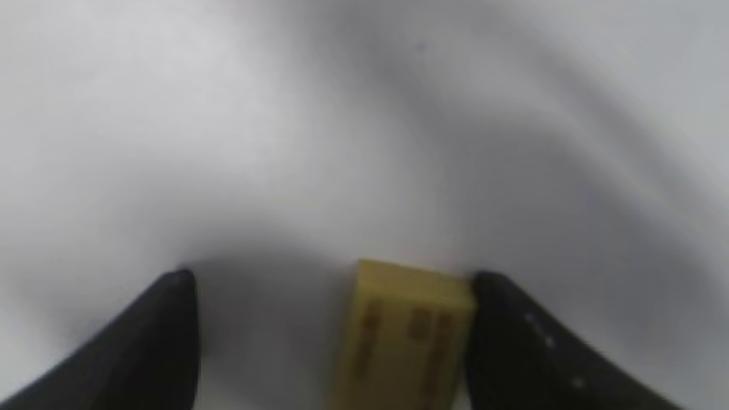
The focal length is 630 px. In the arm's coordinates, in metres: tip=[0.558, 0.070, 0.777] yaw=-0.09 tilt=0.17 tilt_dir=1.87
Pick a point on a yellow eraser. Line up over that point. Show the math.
Yellow eraser: pixel (403, 377)
Where the gripper would land: (331, 328)
Error right in the image ≈ 0.013 m
Error up in the image ≈ -0.005 m
Image right, in the arm's axes = (cos(yaw), sin(yaw)) = (cos(-0.09), sin(-0.09)) = (0.996, -0.090)
Image up, in the arm's axes = (-sin(yaw), cos(yaw)) = (0.090, 0.996)
Move = error right × image right + error up × image up = 0.013 × (0.996, -0.090) + (-0.005) × (0.090, 0.996) = (0.012, -0.006) m
New position = tip + move = (0.558, 0.070) + (0.012, -0.006) = (0.570, 0.064) m
Length of the move = √(0.012² + (-0.006)²) = 0.013 m
Lined up before the move (within 0.02 m)? 0.013 < 0.02, so yes
